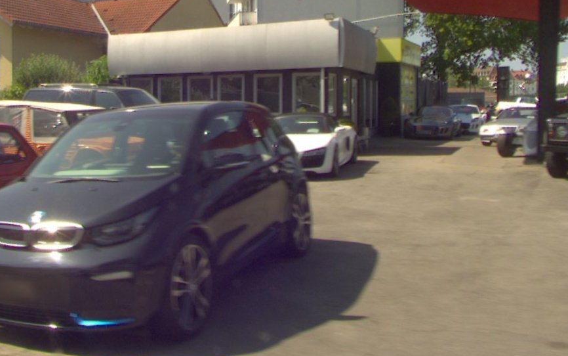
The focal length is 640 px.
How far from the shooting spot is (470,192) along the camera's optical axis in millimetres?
12099

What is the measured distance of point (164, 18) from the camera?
29.1m

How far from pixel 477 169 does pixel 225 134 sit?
390 inches

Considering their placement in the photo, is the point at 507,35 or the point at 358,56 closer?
the point at 358,56

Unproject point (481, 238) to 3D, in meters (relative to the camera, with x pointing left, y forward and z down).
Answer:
(-2.14, 7.90, 0.64)

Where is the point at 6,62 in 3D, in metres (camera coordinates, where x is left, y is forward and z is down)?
(10.78, 23.51, -4.31)

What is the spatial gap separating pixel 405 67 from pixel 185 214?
27.6 meters

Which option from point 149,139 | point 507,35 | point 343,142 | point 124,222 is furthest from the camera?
point 507,35

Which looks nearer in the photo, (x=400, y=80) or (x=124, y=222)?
(x=124, y=222)

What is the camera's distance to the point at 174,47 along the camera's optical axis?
63.6 ft

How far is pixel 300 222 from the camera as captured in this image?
6855 millimetres

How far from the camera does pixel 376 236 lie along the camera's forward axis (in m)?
7.99

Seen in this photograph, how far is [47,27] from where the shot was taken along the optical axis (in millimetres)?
23744

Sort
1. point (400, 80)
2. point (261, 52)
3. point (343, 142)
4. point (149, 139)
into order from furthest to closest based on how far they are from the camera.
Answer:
point (400, 80)
point (261, 52)
point (343, 142)
point (149, 139)

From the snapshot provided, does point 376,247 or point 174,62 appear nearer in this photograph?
point 376,247

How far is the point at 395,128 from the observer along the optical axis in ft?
95.7

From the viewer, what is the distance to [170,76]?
20.1 m

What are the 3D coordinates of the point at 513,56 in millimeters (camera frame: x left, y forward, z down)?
(-14485, 45120, -7707)

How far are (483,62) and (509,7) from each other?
127 feet

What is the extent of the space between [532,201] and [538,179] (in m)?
2.41

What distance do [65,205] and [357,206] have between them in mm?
6492

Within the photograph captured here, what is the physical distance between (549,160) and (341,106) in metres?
7.51

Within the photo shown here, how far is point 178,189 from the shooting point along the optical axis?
175 inches
